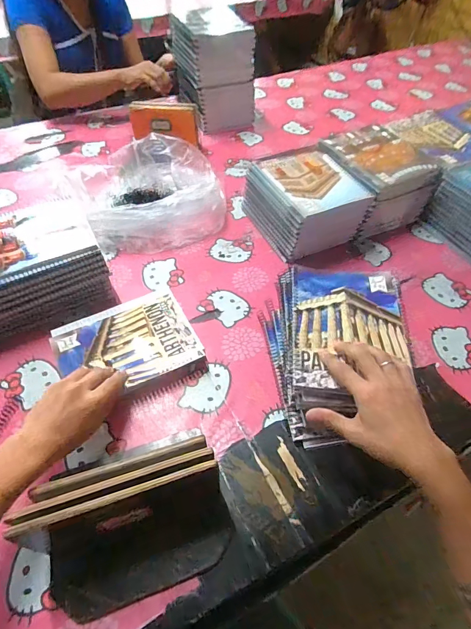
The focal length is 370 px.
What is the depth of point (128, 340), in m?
0.555
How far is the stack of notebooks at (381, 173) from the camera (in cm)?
77.0
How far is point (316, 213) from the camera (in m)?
0.665
